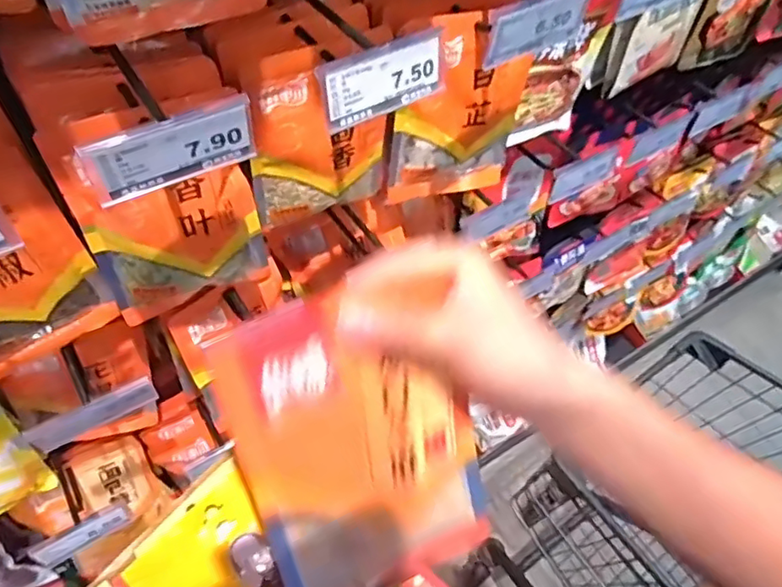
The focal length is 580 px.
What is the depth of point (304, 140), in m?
0.507
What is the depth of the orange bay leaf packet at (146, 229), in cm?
45.8
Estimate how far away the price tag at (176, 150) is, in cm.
34.9
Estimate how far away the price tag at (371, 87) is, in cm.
39.2
